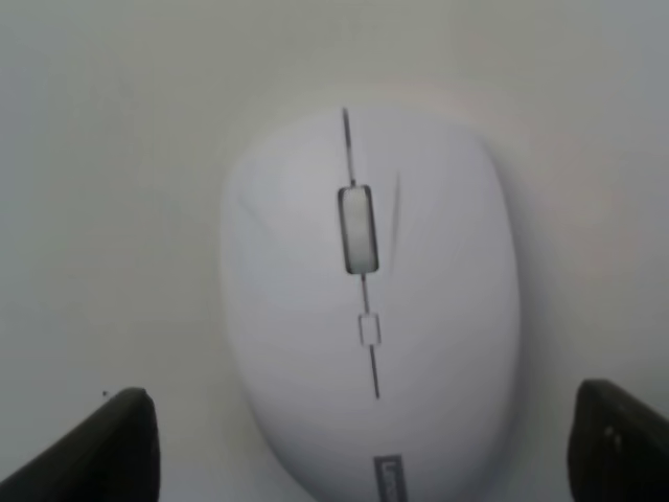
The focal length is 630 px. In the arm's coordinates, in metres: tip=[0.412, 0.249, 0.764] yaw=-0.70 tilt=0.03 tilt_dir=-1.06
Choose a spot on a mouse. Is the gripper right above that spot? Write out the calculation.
Mouse: pixel (367, 293)
Going straight down, the gripper lands at: (357, 409)
Gap right in the picture ≈ 0.002 m
Gap up in the picture ≈ 0.024 m
Picture right, in the arm's axes = (cos(yaw), sin(yaw)) = (cos(-0.70), sin(-0.70)) = (0.765, -0.644)
Picture up, in the arm's axes = (-sin(yaw), cos(yaw)) = (0.644, 0.765)
Move = gap right × picture right + gap up × picture up = 0.002 × (0.765, -0.644) + 0.024 × (0.644, 0.765) = (0.017, 0.017) m
New position = tip + move = (0.412, 0.249) + (0.017, 0.017) = (0.429, 0.266) m
Distance to move = √(0.017² + 0.017²) = 0.024 m
Lined up (within 0.02 m)? 0.024 ≥ 0.02, so no
